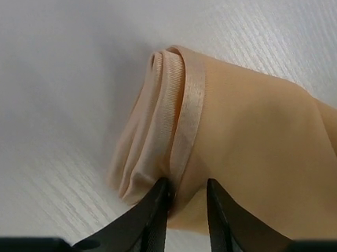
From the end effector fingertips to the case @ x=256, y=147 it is 4.1 cm.
